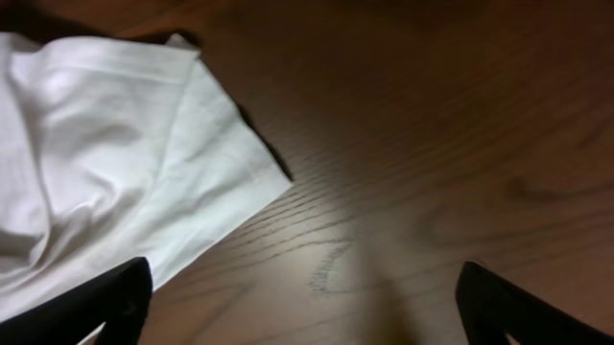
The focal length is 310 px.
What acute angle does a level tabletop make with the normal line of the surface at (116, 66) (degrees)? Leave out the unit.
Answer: 85
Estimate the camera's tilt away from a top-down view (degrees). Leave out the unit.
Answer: 20
